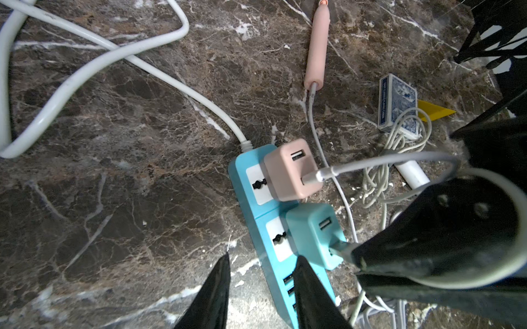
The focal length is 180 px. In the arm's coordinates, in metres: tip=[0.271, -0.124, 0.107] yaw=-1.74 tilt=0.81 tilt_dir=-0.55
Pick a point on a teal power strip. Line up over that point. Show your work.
Teal power strip: at (264, 210)
Spot straight below the gripper: (224, 240)
Error right in the picture ≈ 0.029 m
Error up in the picture ≈ 0.026 m
Picture right, in the arm's axes = (cos(yaw), sin(yaw)) = (cos(-1.74), sin(-1.74)) = (-0.168, -0.986)
Picture up, in the arm's axes = (-sin(yaw), cos(yaw)) = (0.986, -0.168)
Move = error right × picture right + error up × picture up = 0.029 × (-0.168, -0.986) + 0.026 × (0.986, -0.168) = (0.021, -0.033) m
Target = tip + move = (0.271, -0.124) + (0.021, -0.033) = (0.292, -0.157) m
Length of the move = √(0.021² + (-0.033)²) = 0.039 m
Lined up before the move (within 0.02 m)? 0.039 ≥ 0.02, so no
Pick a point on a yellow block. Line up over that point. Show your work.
Yellow block: at (436, 112)
Spot straight below the gripper: (224, 240)
Error right in the picture ≈ 0.342 m
Error up in the picture ≈ 0.174 m
Picture right, in the arm's axes = (cos(yaw), sin(yaw)) = (cos(-1.74), sin(-1.74)) = (-0.168, -0.986)
Picture up, in the arm's axes = (-sin(yaw), cos(yaw)) = (0.986, -0.168)
Move = error right × picture right + error up × picture up = 0.342 × (-0.168, -0.986) + 0.174 × (0.986, -0.168) = (0.114, -0.366) m
Target = tip + move = (0.271, -0.124) + (0.114, -0.366) = (0.385, -0.490) m
Length of the move = √(0.114² + (-0.366)²) = 0.383 m
Lined up before the move (within 0.02 m)? 0.383 ≥ 0.02, so no
